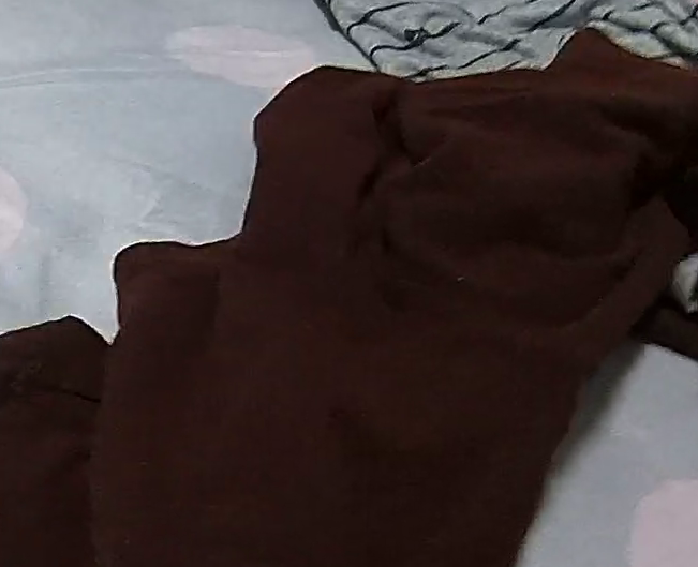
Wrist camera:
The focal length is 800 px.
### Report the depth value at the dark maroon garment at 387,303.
21.0 centimetres.

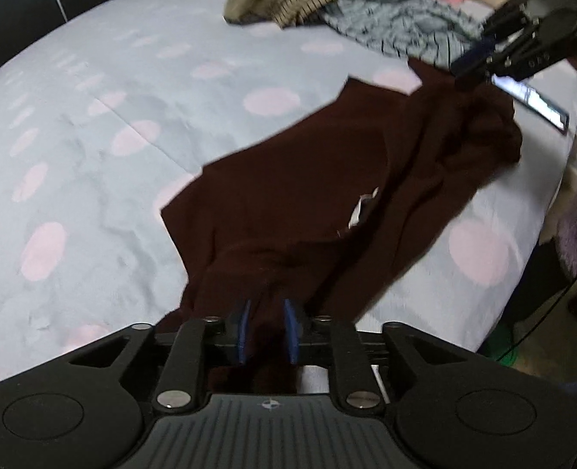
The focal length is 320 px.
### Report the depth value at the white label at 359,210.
26.0 centimetres.

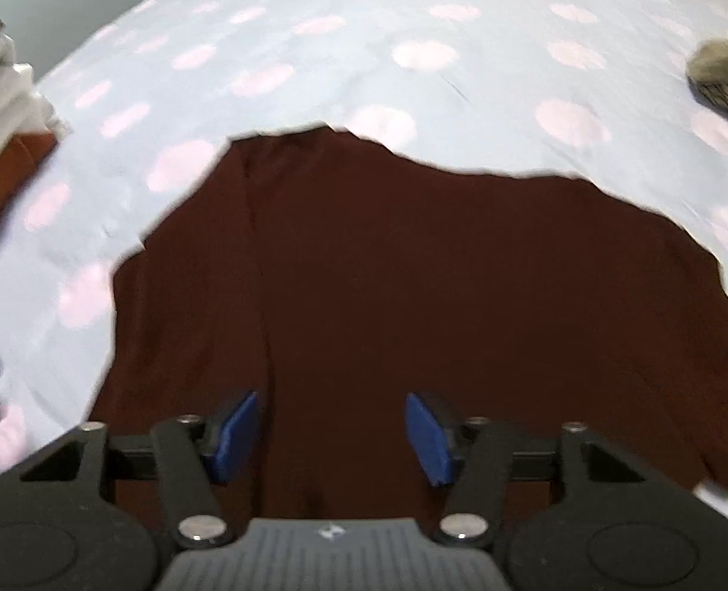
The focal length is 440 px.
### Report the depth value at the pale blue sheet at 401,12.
52.1 centimetres.

